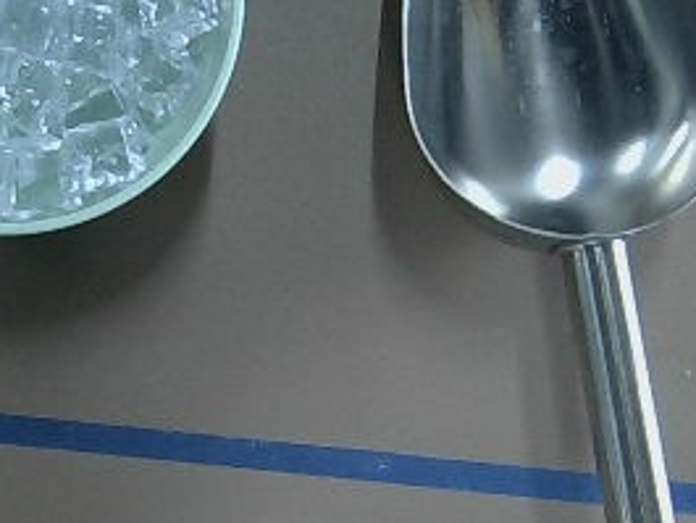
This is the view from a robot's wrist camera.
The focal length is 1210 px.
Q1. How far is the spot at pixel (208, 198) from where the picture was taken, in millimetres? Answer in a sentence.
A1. In this image, the depth of the spot at pixel (208, 198) is roughly 400 mm.

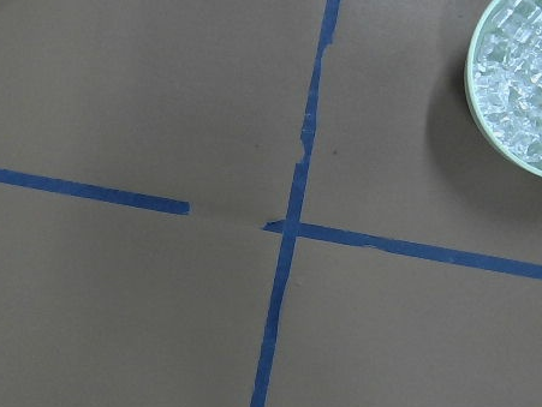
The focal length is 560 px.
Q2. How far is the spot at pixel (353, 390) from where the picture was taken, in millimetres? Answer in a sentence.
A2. In this image, the depth of the spot at pixel (353, 390) is roughly 387 mm.

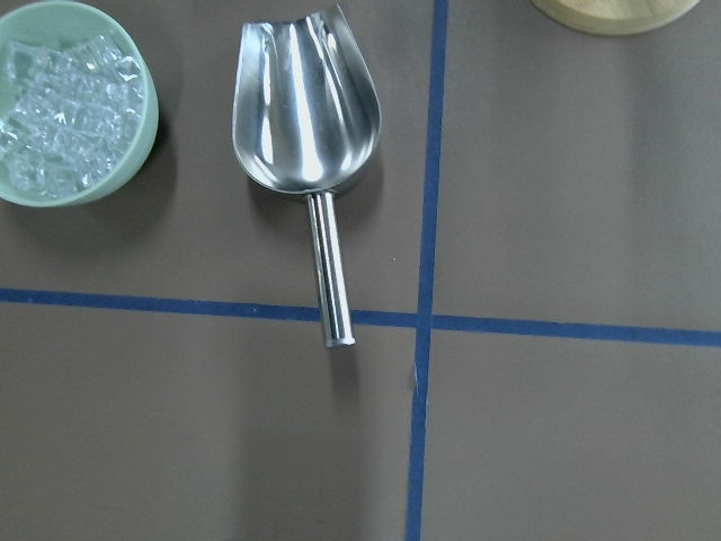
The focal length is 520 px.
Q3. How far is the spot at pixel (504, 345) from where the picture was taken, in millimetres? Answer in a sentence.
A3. In this image, the depth of the spot at pixel (504, 345) is roughly 351 mm.

